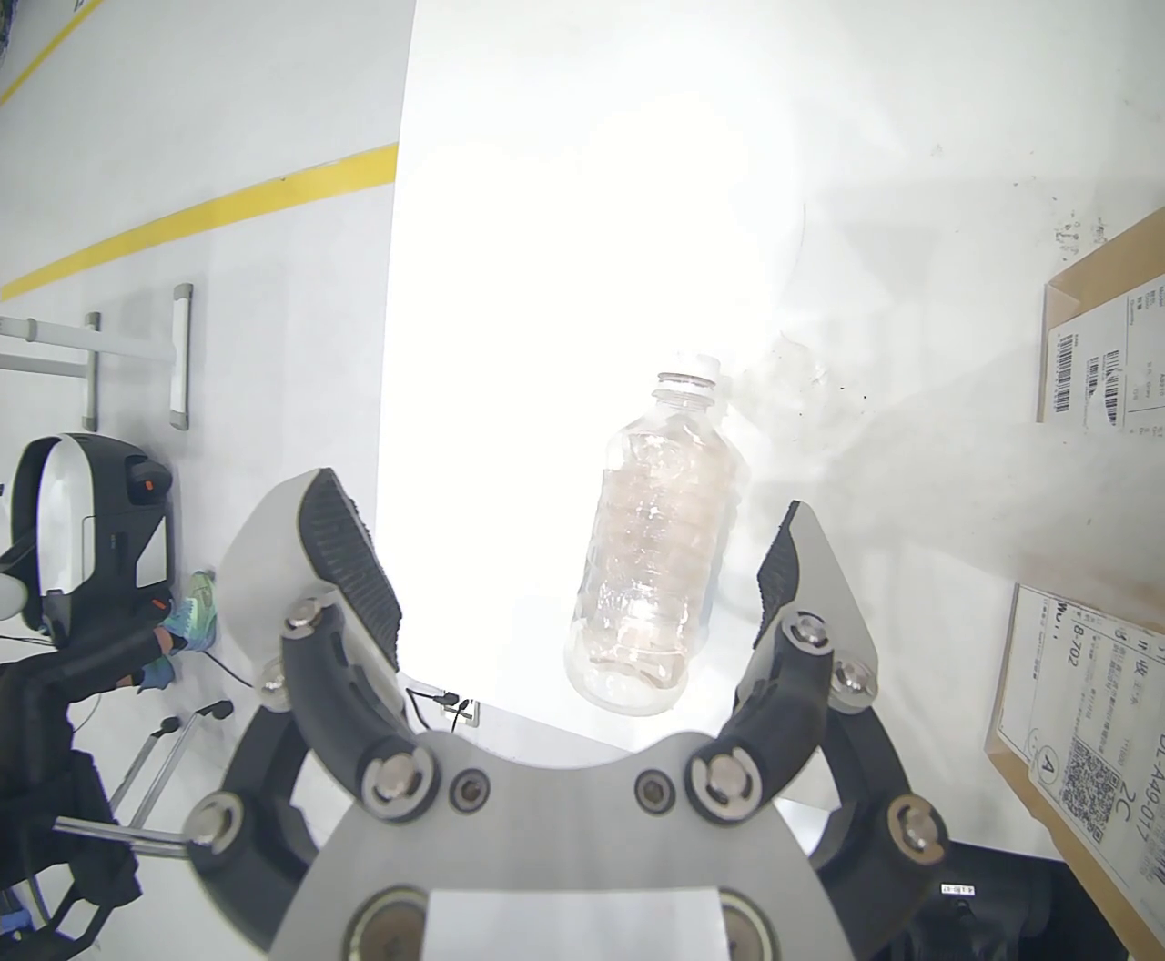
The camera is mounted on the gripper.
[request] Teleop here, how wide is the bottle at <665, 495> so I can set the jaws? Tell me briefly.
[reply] My estimate is 2.5 inches.
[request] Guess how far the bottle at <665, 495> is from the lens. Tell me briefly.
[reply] Close to 8.3 inches.
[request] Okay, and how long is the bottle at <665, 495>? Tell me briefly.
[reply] 7.1 inches, roughly.
